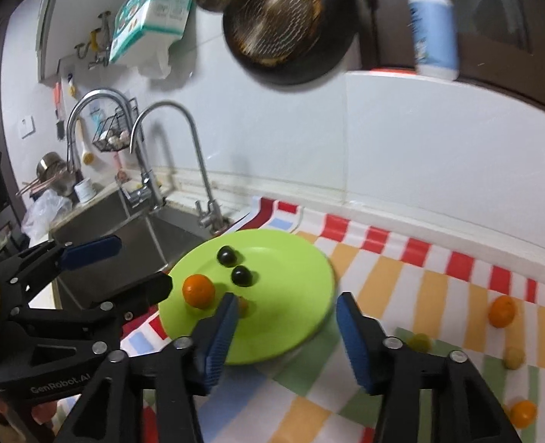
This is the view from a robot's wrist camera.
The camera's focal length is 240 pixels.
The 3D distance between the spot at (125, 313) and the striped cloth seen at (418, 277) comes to 318 millimetres.
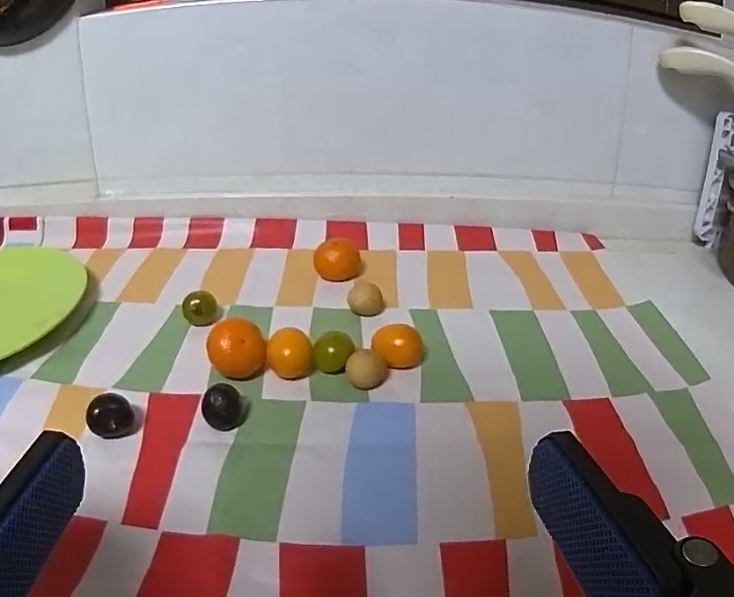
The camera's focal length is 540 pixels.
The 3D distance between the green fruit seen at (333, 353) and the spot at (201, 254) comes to 230 millimetres.
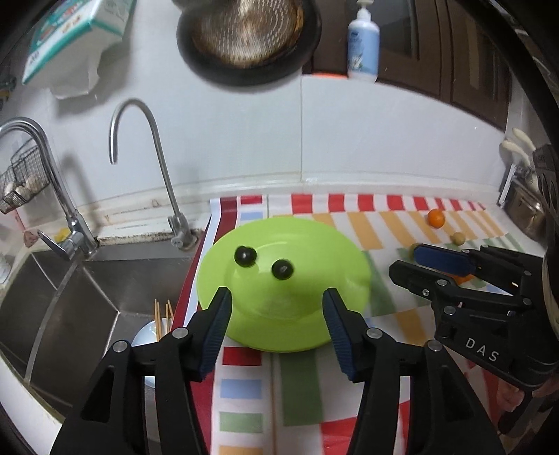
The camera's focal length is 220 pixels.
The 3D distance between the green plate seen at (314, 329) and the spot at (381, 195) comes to 336 millimetres.
